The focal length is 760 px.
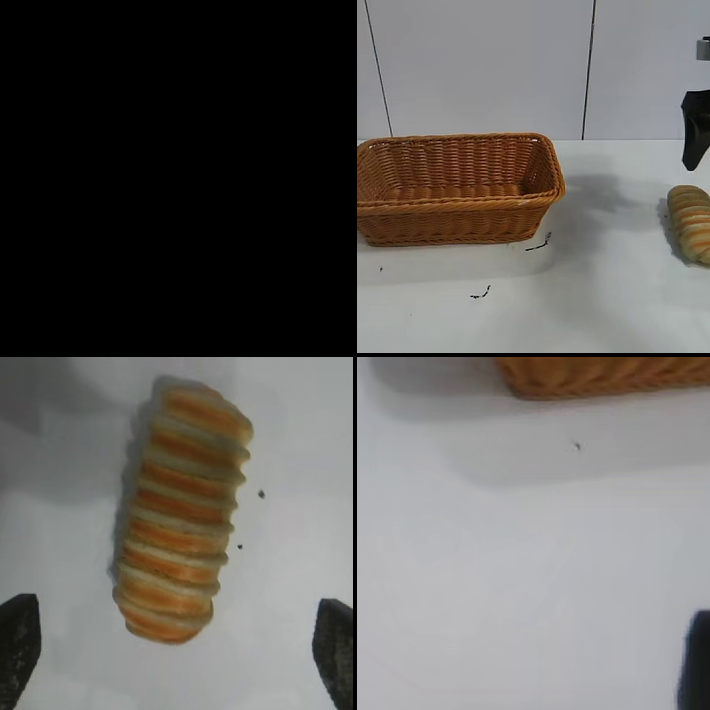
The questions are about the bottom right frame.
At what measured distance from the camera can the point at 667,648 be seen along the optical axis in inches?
14.49

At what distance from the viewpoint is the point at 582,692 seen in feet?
1.144

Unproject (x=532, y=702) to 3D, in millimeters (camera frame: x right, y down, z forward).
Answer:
(-1, 74, 343)

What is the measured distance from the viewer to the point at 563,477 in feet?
1.357

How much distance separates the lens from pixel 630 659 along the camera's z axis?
1.187ft

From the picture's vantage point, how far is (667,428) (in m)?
0.442

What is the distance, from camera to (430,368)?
0.446 meters

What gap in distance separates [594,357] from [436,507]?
0.110m

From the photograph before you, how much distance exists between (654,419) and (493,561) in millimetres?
135

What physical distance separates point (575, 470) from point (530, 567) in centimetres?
6.7

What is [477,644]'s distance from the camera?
1.166 ft

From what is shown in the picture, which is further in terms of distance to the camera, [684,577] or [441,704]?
[684,577]

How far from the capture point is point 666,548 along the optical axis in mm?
397

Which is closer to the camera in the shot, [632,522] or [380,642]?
[380,642]

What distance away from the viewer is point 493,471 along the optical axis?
409 millimetres

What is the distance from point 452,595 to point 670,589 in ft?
0.348

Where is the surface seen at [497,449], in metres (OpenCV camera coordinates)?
(-0.019, -0.046, 0.418)

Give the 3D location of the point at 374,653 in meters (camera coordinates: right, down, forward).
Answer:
(-0.073, 0.055, 0.346)

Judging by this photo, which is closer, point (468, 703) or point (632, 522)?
point (468, 703)

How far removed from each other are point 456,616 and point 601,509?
3.86 inches

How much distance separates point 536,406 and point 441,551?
0.364 ft
